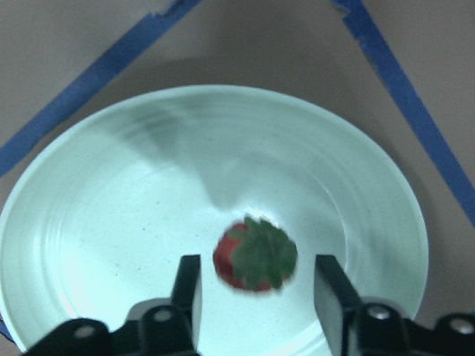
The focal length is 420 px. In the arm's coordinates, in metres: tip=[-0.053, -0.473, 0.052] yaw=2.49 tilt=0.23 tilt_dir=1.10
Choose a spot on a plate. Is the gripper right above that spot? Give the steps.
Plate: at (139, 188)
Spot straight below the gripper: (254, 242)
Error right in the picture ≈ -0.051 m
Error up in the picture ≈ 0.020 m
Picture right, in the arm's axes = (cos(yaw), sin(yaw)) = (cos(2.49), sin(2.49)) = (-0.795, 0.606)
Picture up, in the arm's axes = (-sin(yaw), cos(yaw)) = (-0.606, -0.795)
Move = error right · picture right + error up · picture up = -0.051 · (-0.795, 0.606) + 0.020 · (-0.606, -0.795) = (0.028, -0.047) m
Goal = tip + move = (-0.053, -0.473) + (0.028, -0.047) = (-0.025, -0.520) m
Length of the move = √(0.028² + (-0.047)²) = 0.055 m
Lined up (within 0.02 m)? 0.055 ≥ 0.02, so no
